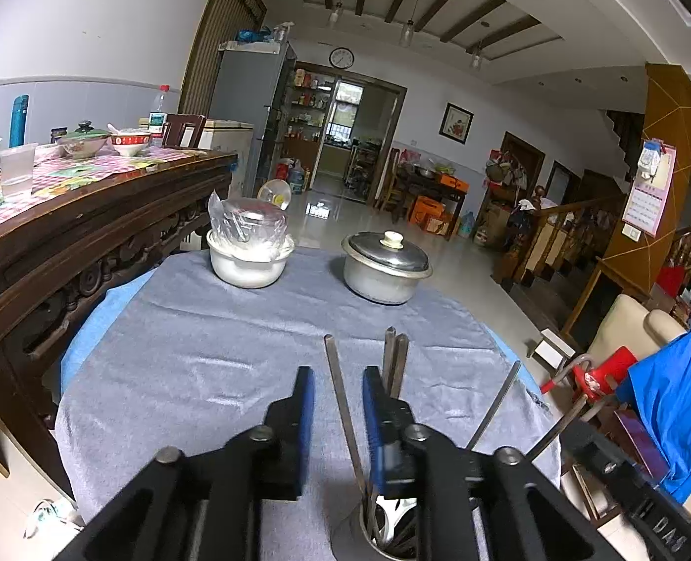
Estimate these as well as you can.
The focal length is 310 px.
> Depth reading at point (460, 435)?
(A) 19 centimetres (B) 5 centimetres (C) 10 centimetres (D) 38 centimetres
D
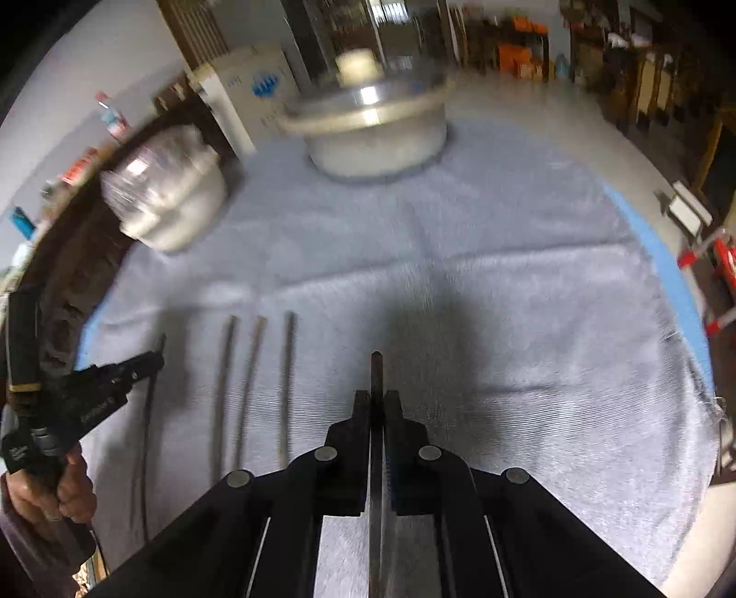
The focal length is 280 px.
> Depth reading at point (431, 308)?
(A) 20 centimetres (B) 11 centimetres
A
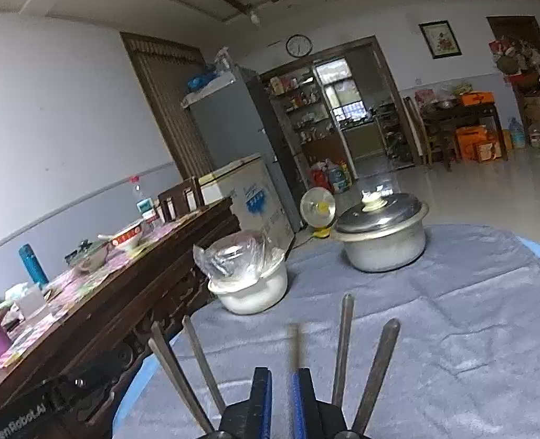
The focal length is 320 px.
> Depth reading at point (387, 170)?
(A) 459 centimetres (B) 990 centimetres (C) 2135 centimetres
A
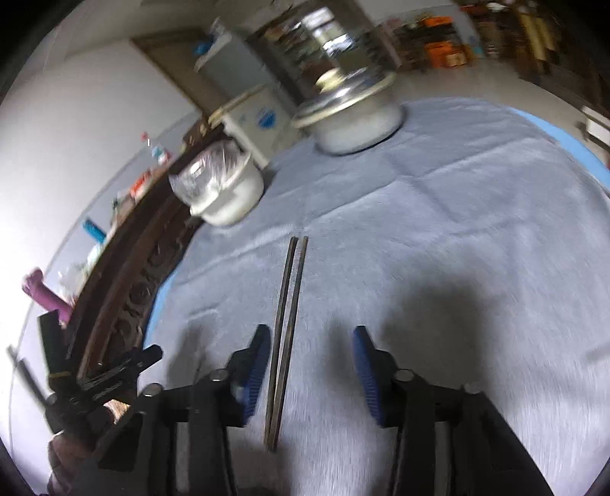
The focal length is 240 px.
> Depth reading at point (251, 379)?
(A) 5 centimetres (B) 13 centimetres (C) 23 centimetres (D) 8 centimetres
D
